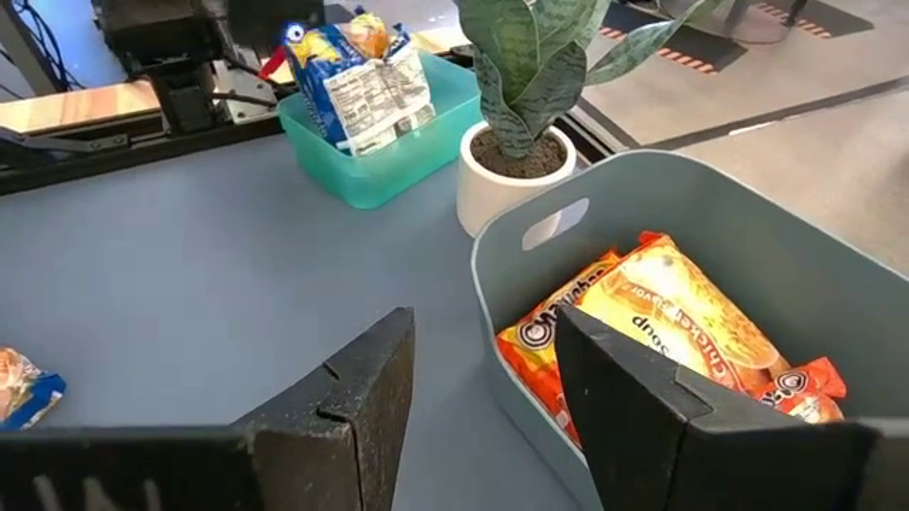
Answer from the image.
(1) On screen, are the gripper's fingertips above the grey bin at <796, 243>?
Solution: no
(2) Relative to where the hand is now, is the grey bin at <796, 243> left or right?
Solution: right
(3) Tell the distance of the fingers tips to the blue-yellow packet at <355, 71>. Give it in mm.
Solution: roughly 358 mm
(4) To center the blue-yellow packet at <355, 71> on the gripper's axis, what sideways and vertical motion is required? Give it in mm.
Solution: left 95 mm and up 64 mm
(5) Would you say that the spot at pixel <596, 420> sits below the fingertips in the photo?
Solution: yes
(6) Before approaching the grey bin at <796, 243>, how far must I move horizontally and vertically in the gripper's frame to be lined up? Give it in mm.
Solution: right 189 mm and down 31 mm
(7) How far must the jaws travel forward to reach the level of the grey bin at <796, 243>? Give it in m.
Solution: roughly 0.156 m
